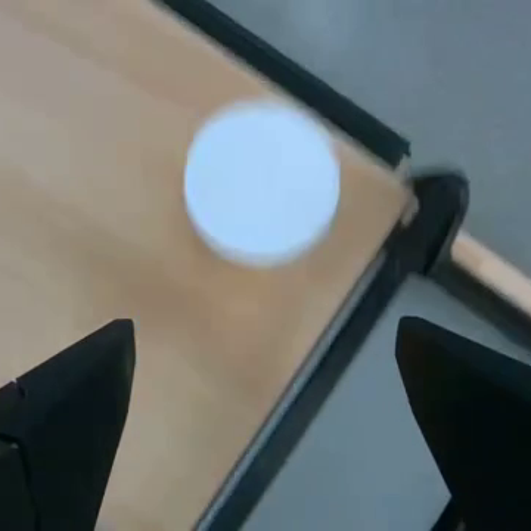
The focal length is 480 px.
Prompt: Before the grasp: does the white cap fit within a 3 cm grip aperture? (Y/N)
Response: N

